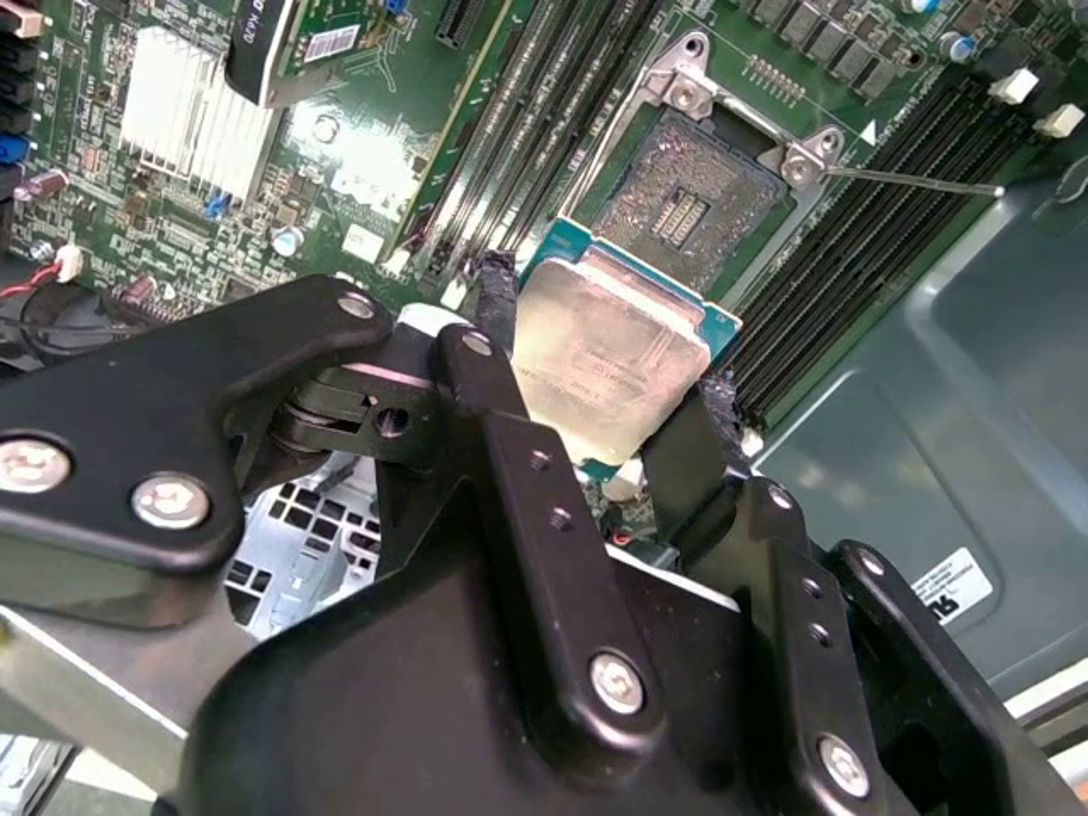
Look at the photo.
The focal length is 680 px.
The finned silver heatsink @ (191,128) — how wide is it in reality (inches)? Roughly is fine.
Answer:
2 in
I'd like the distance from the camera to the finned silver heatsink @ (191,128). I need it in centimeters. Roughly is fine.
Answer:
22 cm, roughly.
